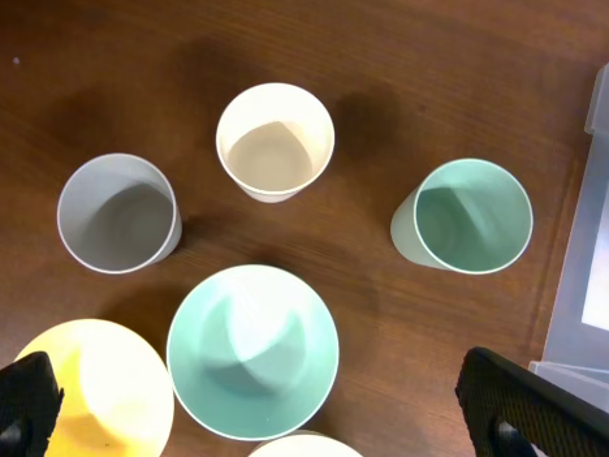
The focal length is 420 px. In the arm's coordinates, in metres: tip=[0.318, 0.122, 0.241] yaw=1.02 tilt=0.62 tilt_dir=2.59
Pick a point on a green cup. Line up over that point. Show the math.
Green cup: at (251, 345)
Spot straight below the gripper: (259, 317)
Offset right in the picture ≈ -0.006 m
Offset up in the picture ≈ -0.023 m
Picture right, in the arm's axes = (cos(yaw), sin(yaw)) = (cos(1.02), sin(1.02)) = (0.523, 0.852)
Picture up, in the arm's axes = (-sin(yaw), cos(yaw)) = (-0.852, 0.523)
Move = offset right × picture right + offset up × picture up = -0.006 × (0.523, 0.852) + (-0.023) × (-0.852, 0.523) = (0.016, -0.017) m
Target = tip + move = (0.318, 0.122) + (0.016, -0.017) = (0.334, 0.105) m
Distance to move = √(0.016² + (-0.017)²) = 0.023 m
Lined up before the move (within 0.02 m)? 0.023 ≥ 0.02, so no
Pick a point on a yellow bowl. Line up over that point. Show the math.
Yellow bowl: at (109, 367)
Spot straight below the gripper: (259, 317)
Offset right in the picture ≈ -0.119 m
Offset up in the picture ≈ -0.041 m
Picture right, in the arm's axes = (cos(yaw), sin(yaw)) = (cos(1.02), sin(1.02)) = (0.523, 0.852)
Picture up, in the arm's axes = (-sin(yaw), cos(yaw)) = (-0.852, 0.523)
Move = offset right × picture right + offset up × picture up = -0.119 × (0.523, 0.852) + (-0.041) × (-0.852, 0.523) = (-0.027, -0.123) m
Target = tip + move = (0.318, 0.122) + (-0.027, -0.123) = (0.291, -0.001) m
Distance to move = √((-0.027)² + (-0.123)²) = 0.126 m
Lined up before the move (within 0.02 m)? 0.126 ≥ 0.02, so no
